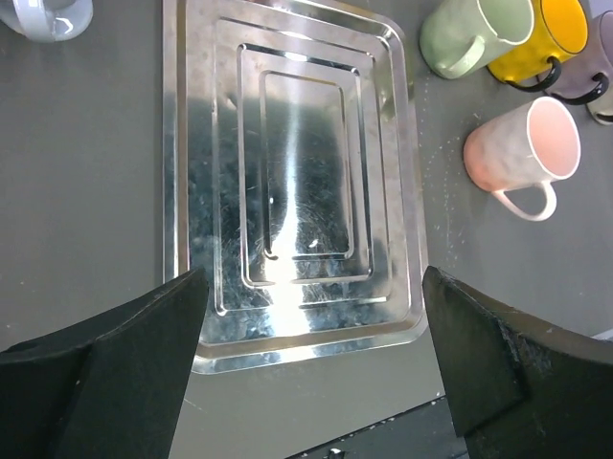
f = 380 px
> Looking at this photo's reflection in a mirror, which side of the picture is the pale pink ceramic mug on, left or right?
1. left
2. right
1
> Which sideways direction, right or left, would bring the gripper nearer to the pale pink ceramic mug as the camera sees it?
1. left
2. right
2
